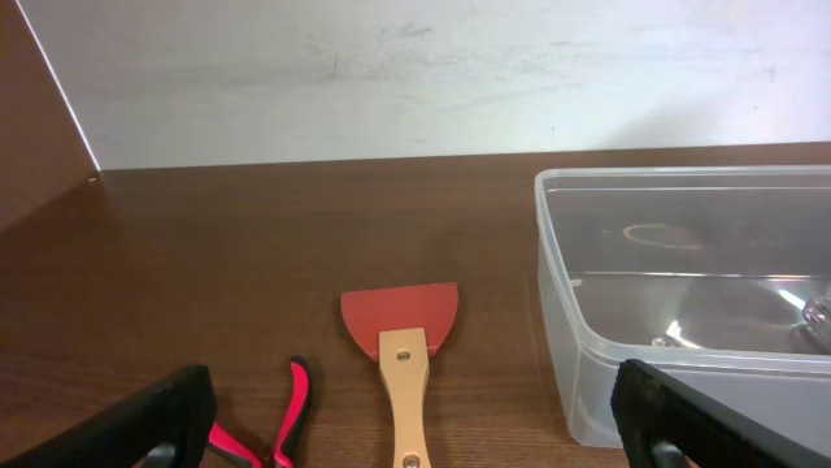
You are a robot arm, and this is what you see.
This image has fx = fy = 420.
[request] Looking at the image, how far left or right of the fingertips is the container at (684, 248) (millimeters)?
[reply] Right by 220 mm
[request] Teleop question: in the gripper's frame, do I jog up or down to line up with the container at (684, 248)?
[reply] Down
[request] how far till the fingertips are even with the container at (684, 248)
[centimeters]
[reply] Approximately 23.2 cm
